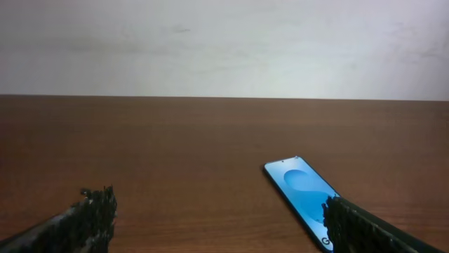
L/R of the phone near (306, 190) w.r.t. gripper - right
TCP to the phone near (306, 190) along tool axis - 18.4 centimeters
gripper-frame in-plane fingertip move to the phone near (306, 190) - 11.8 centimeters right and 15.6 centimeters down
